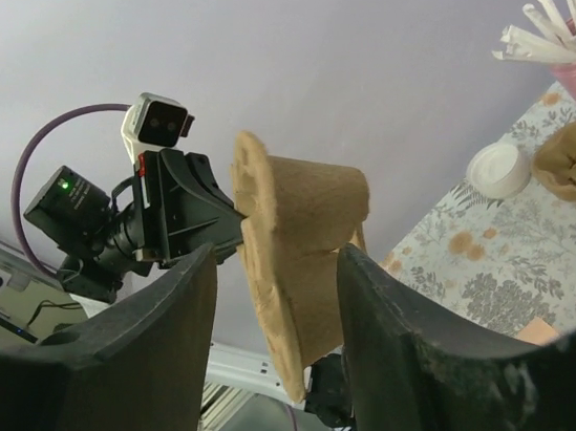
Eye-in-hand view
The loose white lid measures 8.9 centimetres across.
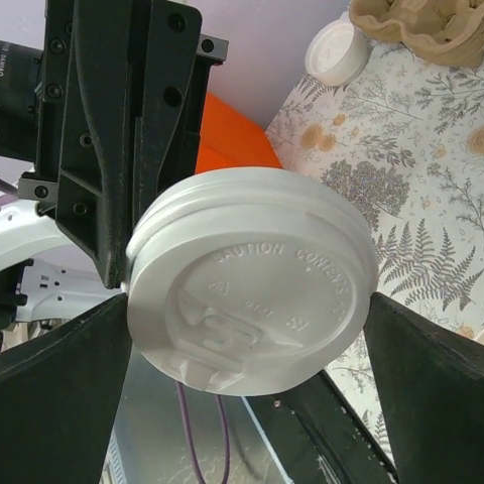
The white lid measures 7.4 centimetres across.
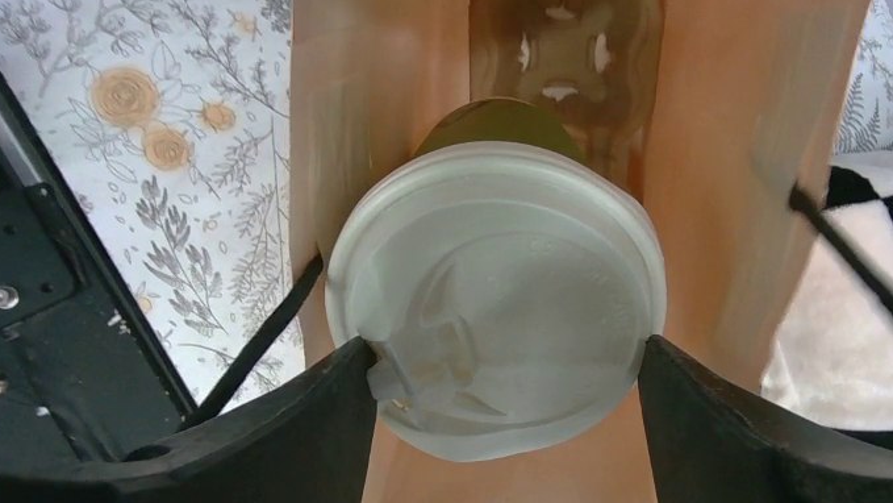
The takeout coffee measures 8.2 centimetres across.
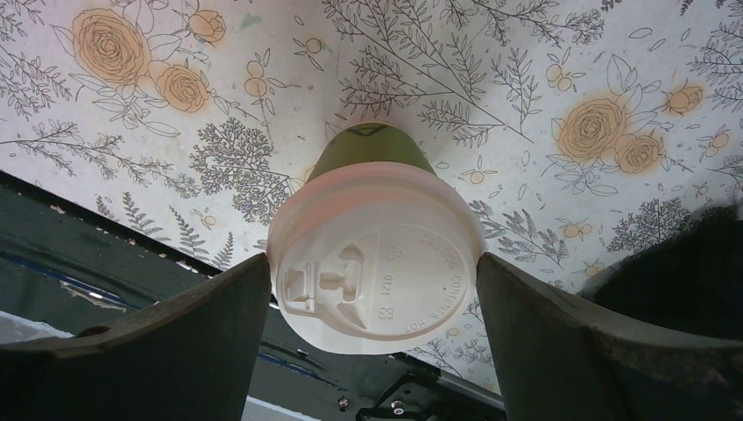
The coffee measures 7.9 centimetres across.
